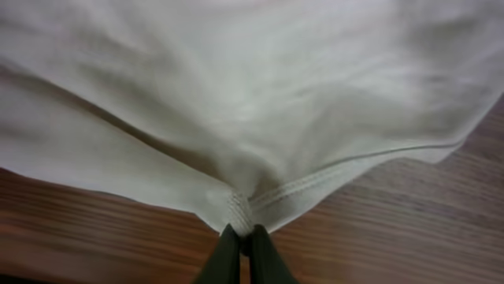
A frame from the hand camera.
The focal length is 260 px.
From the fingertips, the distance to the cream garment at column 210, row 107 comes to 5.7 centimetres.
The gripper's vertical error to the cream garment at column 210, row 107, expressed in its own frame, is 3.7 centimetres up.
